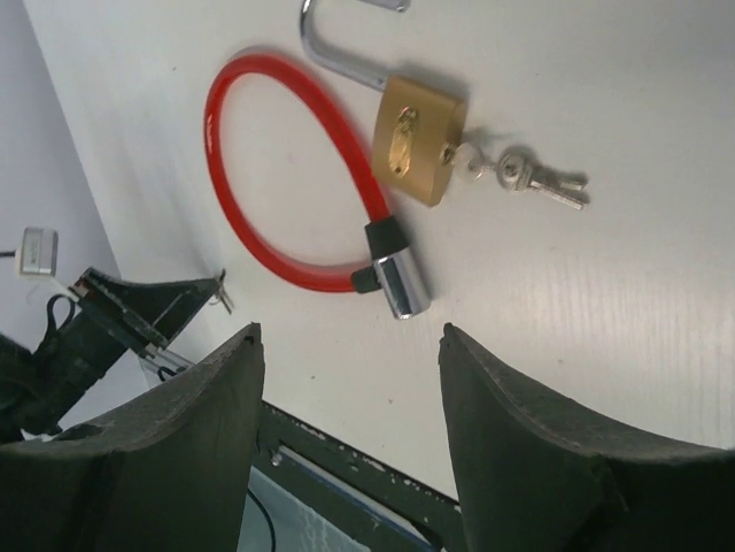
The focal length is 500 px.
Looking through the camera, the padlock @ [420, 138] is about 10 in away.
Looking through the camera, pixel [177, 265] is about 23 in away.
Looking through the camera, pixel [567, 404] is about 4 in away.
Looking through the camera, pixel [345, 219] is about 13 in away.
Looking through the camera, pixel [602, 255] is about 9 in away.
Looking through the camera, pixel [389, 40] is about 10 in away.
